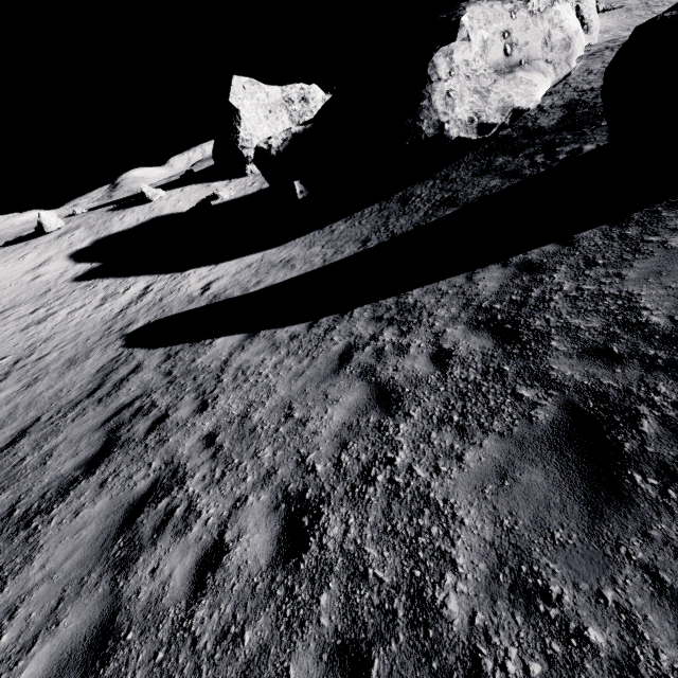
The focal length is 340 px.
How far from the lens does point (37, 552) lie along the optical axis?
488 centimetres

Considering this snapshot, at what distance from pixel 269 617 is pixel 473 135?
18455mm

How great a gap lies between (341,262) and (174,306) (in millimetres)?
7837

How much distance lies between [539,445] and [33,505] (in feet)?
26.4

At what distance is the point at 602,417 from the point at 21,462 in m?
10.7

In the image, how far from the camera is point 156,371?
9602 mm

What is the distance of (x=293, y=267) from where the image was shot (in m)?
14.2

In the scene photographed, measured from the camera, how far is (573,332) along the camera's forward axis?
463 cm

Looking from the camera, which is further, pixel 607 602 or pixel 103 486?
pixel 103 486

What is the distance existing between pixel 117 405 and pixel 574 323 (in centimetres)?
983

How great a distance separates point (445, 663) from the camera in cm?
229

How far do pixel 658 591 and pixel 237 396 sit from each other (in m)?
6.19

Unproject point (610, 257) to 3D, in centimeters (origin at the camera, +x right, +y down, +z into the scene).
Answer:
(461, -137, 575)

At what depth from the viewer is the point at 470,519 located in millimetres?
3047

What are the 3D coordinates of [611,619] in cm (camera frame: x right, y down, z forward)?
(173, 178, 215)

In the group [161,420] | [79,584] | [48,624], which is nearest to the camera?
[48,624]

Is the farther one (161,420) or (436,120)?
(436,120)

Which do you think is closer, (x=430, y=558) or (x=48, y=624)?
(x=430, y=558)

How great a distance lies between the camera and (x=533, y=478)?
3145 mm

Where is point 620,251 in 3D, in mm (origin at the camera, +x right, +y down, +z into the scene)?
(4800, -1491, 5785)

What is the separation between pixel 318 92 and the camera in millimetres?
32438

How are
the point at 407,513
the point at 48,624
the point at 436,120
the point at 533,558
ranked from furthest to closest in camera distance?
the point at 436,120 > the point at 48,624 > the point at 407,513 > the point at 533,558

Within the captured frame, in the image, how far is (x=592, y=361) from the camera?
13.3 feet
